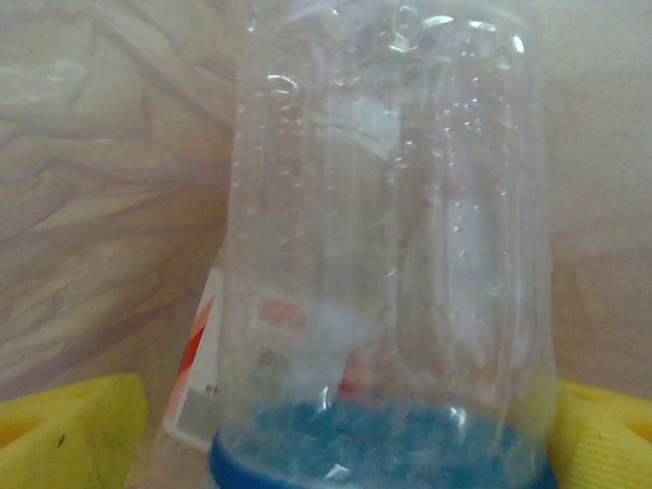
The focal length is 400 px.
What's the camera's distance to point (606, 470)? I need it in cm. 6.3
